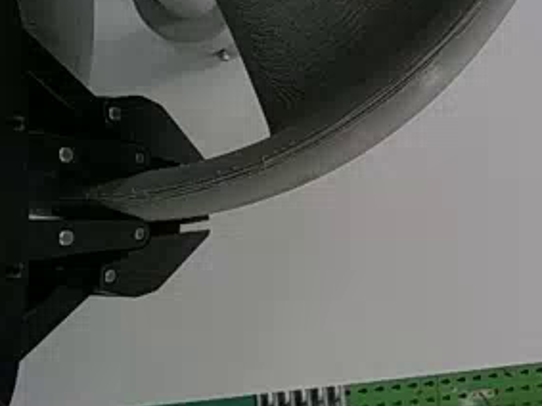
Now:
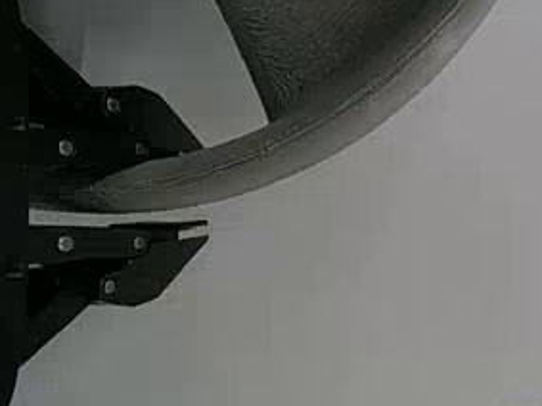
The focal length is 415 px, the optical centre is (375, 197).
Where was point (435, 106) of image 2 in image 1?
[342, 189]
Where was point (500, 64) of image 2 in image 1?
[385, 169]
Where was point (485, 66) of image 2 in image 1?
[376, 169]
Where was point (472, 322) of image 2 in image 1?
[345, 329]
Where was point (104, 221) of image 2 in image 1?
hidden
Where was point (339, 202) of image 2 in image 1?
[272, 240]
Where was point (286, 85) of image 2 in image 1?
moved
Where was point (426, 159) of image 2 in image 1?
[331, 221]
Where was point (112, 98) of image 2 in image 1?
on the gripper
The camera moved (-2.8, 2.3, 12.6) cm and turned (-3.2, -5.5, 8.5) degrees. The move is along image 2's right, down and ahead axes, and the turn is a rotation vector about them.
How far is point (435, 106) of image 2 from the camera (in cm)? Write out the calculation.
In image 1: (342, 189)
Lens distortion: small
Corrected for the turn = (342, 189) rotated by (3.2, 5.5, -8.5) degrees = (379, 168)
Shift in y = 168 − 106 = 62 px
Pixels from centre = 168 − 197 = -29 px
Depth = (focal length × move down − pixels from centre × move ahead) / shift = (415 × 2.3 − (-29) × 12.6) / 62 = (954.5 − (-365.4)) / 62 = 1319.9 / 62 = 21.3 cm
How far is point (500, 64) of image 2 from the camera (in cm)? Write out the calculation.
In image 1: (385, 169)
Lens distortion: small
Corrected for the turn = (385, 169) rotated by (3.2, 5.5, -8.5) degrees = (419, 141)
Shift in x = 419 − 500 = -81 px
Pixels from centre = 419 − 375 = 44 px
Depth = (focal length × move right − pixels from centre × move ahead) / shift = (415 × (-2.8) − 44 × 12.6) / (-81) = (-1162 − 554.4) / (-81) = -1716.4 / (-81) = 21.2 cm
